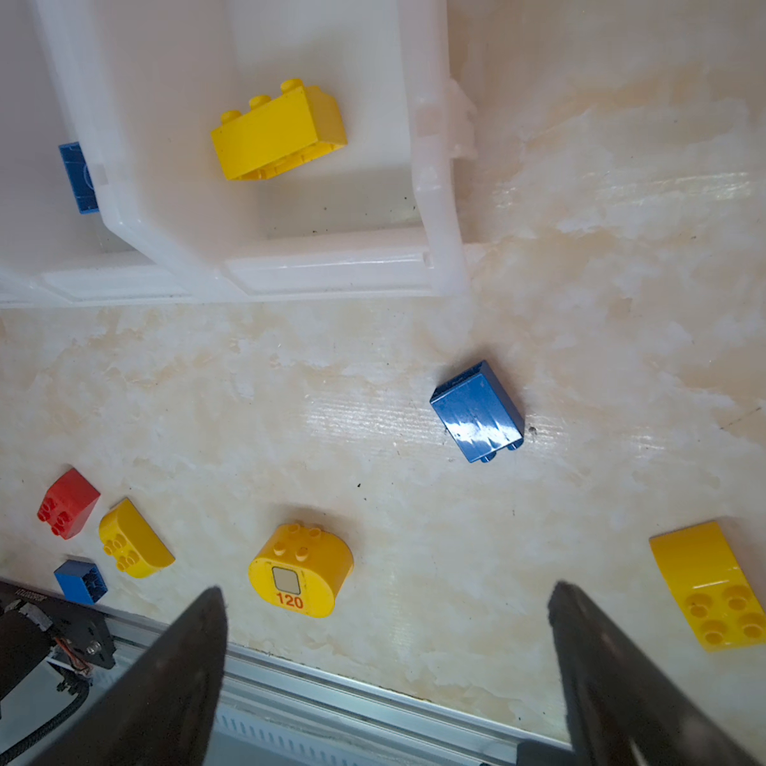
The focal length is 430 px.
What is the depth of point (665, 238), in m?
0.175
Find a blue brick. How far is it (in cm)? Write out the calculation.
Pixel: (473, 405)
Endpoints: (454, 377), (501, 448)
Span in the image = sqrt((501 - 454)^2 + (448 - 377)^2) = 85 px
True span ≈ 4.1 cm
Depth = focal length * true span / span in the image = 430 * 4.1 / 85 = 20.7 cm
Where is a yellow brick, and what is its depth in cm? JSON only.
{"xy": [708, 583], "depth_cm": 20.1}
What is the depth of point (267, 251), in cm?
19.1
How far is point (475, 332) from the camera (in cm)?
21.4
